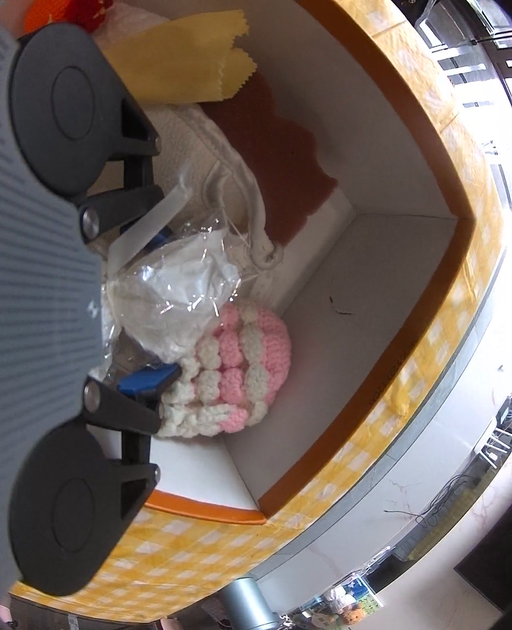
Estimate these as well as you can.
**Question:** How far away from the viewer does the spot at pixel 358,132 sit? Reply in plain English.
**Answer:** The scene depth at the spot at pixel 358,132 is 5.2 inches.

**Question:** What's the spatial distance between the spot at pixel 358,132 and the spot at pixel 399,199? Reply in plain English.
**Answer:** Measured point to point, the spot at pixel 358,132 and the spot at pixel 399,199 are 2.0 inches apart.

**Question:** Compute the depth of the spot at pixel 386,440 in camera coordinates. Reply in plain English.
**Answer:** Looking through the camera, the spot at pixel 386,440 is about 14.2 inches away.

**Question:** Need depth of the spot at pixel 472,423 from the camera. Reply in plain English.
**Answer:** The spot at pixel 472,423 is at a depth of 41.1 inches.

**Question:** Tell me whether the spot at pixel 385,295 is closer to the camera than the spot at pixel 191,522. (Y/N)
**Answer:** Y

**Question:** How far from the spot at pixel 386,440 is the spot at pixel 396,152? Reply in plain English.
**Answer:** Taking depth into account, the spot at pixel 396,152 and the spot at pixel 386,440 are 14.9 inches apart.

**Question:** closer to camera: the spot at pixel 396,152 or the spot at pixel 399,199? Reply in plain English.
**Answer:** Comparing the spot at pixel 396,152 with the spot at pixel 399,199, the nearer to the camera is the spot at pixel 396,152.

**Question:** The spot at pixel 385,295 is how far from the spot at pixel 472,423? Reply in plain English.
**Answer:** The segment joining the spot at pixel 472,423 and the spot at pixel 385,295 has a length of 57.9 inches.

